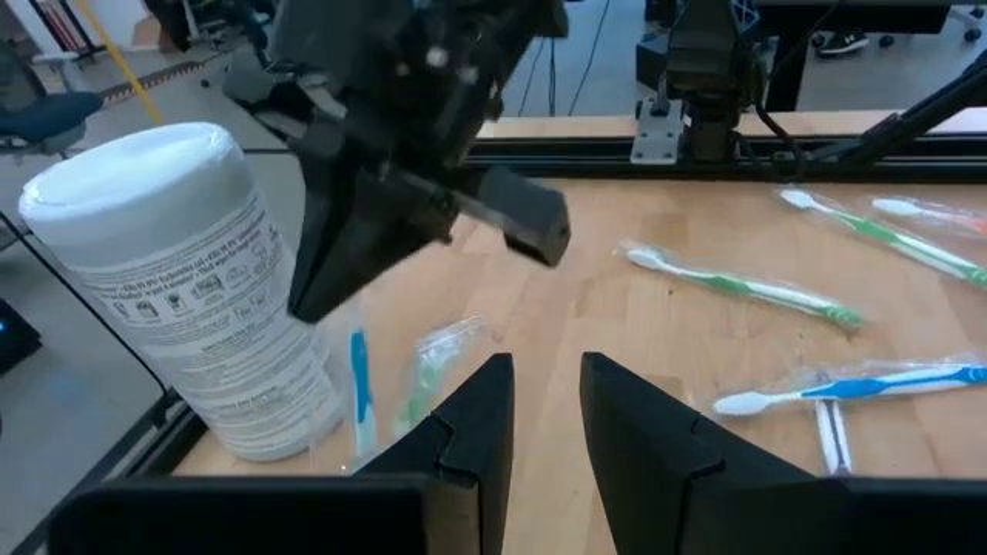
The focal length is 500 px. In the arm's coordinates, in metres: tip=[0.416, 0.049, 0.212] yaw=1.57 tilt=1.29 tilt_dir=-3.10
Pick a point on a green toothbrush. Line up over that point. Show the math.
Green toothbrush: pixel (645, 255)
Spot straight below the gripper: below the picture
Gap right in the picture ≈ 0.099 m
Gap up in the picture ≈ 0.309 m
Picture right, in the arm's axes = (cos(yaw), sin(yaw)) = (cos(1.57), sin(1.57)) = (0.001, 1.000)
Picture up, in the arm's axes = (-sin(yaw), cos(yaw)) = (-1.000, 0.001)
Move = gap right * picture right + gap up * picture up = 0.099 * (0.001, 1.000) + 0.309 * (-1.000, 0.001) = (-0.309, 0.099) m
New position = tip + move = (0.416, 0.049) + (-0.309, 0.099) = (0.107, 0.148) m
Length of the move = sqrt((-0.309)^2 + 0.099^2) = 0.324 m
Lined up to begin with (within 0.02 m)? 0.324 >= 0.02, so no
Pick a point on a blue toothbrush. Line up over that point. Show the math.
Blue toothbrush: pixel (944, 376)
Spot straight below the gripper: below the picture
Gap right in the picture ≈ 0.253 m
Gap up in the picture ≈ 0.146 m
Picture right, in the arm's axes = (cos(yaw), sin(yaw)) = (cos(1.57), sin(1.57)) = (0.001, 1.000)
Picture up, in the arm's axes = (-sin(yaw), cos(yaw)) = (-1.000, 0.001)
Move = gap right * picture right + gap up * picture up = 0.253 * (0.001, 1.000) + 0.146 * (-1.000, 0.001) = (-0.146, 0.253) m
New position = tip + move = (0.416, 0.049) + (-0.146, 0.253) = (0.270, 0.302) m
Length of the move = sqrt((-0.146)^2 + 0.253^2) = 0.292 m
Lined up to begin with (within 0.02 m)? 0.292 >= 0.02, so no
